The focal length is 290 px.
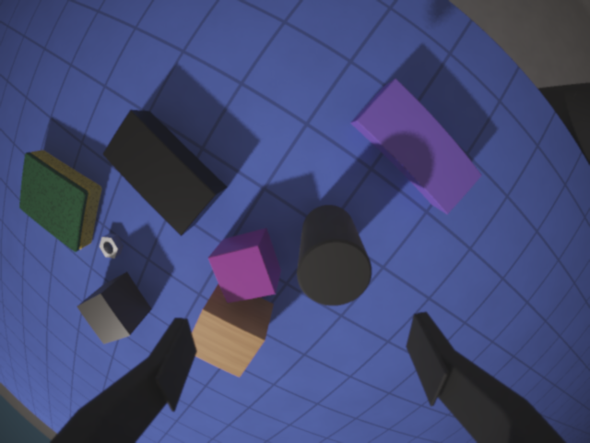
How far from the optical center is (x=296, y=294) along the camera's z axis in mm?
234

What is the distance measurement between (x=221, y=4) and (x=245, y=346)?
0.253m

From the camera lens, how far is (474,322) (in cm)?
23.4

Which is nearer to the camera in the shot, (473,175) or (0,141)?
(473,175)

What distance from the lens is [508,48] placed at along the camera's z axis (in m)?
0.761

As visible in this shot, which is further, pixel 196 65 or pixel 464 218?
pixel 464 218

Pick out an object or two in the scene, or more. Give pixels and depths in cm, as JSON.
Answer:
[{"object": "cylinder", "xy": [332, 257], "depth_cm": 14.3}, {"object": "sponge", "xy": [59, 198], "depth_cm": 19.6}, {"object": "nut", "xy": [109, 248], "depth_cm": 23.1}, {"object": "block", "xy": [418, 146], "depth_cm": 16.6}, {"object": "cube", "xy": [246, 266], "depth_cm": 18.8}]

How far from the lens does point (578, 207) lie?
19.4 centimetres

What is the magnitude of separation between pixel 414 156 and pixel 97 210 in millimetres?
261

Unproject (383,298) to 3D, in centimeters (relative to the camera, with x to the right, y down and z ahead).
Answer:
(7.3, 6.4, 23.1)

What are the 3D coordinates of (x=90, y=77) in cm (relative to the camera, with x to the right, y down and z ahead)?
(-17.8, -12.6, 19.0)

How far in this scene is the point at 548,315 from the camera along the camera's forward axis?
0.229 m

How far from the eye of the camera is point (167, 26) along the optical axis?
0.177 m

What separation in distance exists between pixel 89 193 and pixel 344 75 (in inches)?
8.65

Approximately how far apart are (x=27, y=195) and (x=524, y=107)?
454 mm

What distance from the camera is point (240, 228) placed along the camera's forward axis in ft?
0.723

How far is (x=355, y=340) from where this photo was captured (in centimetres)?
24.5

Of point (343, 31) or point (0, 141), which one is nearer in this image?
point (343, 31)
